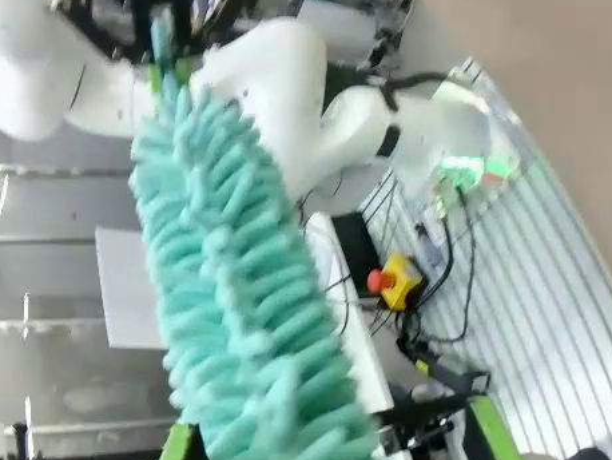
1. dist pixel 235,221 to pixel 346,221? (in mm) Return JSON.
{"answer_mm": 908}
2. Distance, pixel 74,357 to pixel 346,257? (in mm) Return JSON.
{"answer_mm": 2312}
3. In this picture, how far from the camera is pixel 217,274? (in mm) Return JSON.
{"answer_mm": 193}
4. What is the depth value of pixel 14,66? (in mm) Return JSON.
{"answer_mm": 463}
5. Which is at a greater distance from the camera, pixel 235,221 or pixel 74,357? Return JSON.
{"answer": "pixel 74,357"}
